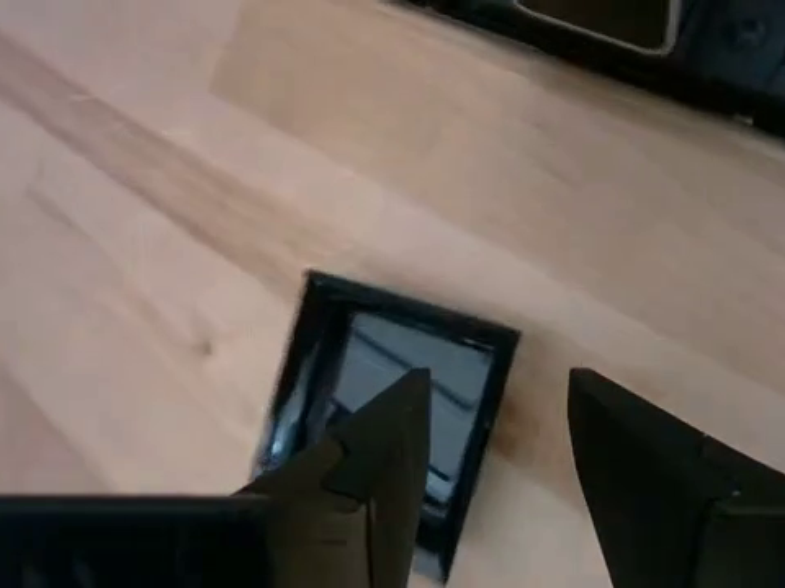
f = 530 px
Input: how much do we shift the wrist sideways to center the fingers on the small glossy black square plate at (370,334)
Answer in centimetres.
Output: My estimate is 3.4 cm left.
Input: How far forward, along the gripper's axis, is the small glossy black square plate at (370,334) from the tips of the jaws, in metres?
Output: That'd be 0.040 m.
